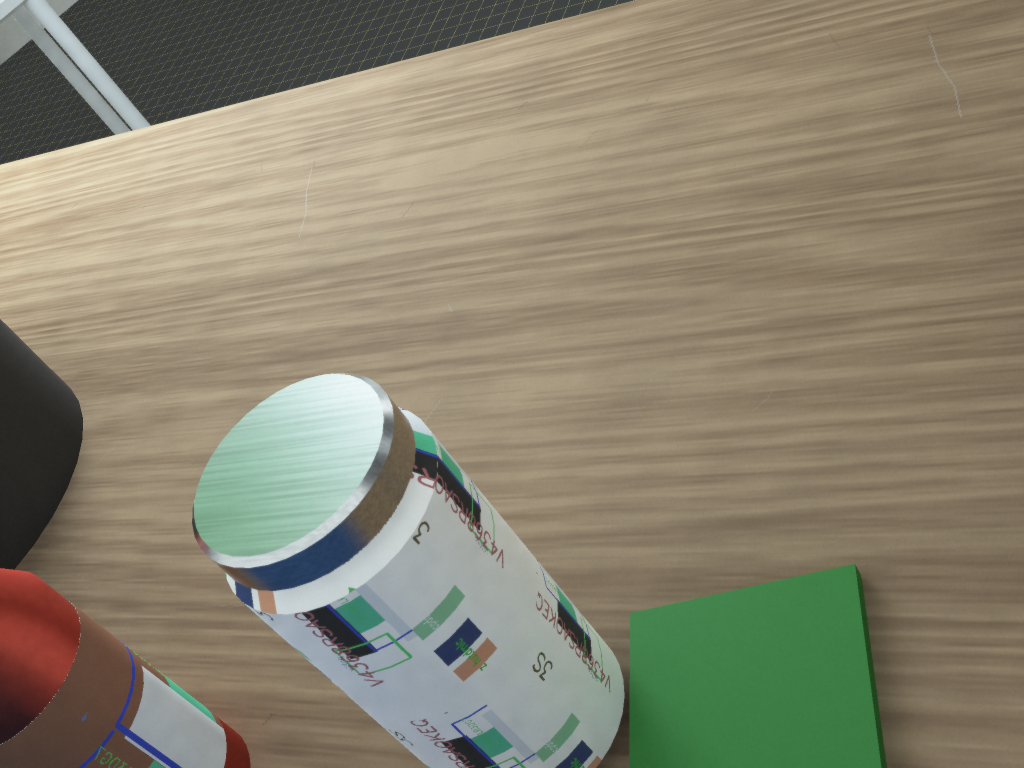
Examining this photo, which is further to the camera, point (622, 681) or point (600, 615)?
point (600, 615)

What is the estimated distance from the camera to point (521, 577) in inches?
15.09

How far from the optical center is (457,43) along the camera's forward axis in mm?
2255

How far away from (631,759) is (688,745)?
1.9cm

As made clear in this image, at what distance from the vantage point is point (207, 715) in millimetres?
486

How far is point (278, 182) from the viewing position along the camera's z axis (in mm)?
775

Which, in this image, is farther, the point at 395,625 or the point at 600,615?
the point at 600,615

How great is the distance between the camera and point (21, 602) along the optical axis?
42.1 cm

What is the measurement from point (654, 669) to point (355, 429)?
143mm

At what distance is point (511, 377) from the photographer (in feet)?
1.86

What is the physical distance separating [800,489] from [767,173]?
17.2 centimetres

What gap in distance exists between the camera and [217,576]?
1.882 feet

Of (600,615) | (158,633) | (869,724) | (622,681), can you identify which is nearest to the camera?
(869,724)

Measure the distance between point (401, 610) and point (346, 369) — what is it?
11.36 inches

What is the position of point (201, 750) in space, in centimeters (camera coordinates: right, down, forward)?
(-10.9, 12.9, 47.1)

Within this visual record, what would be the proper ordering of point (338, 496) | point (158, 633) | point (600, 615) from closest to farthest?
1. point (338, 496)
2. point (600, 615)
3. point (158, 633)

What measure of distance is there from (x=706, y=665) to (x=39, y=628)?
20.9cm

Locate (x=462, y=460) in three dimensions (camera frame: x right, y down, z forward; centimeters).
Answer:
(-2.0, 3.1, 54.8)

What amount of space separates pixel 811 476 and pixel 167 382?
1.202 feet

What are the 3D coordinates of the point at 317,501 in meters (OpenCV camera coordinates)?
(-0.049, 0.029, 0.337)

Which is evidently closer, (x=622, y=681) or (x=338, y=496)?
(x=338, y=496)

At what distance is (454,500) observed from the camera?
0.36 metres

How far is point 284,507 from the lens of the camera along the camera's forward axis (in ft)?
1.12
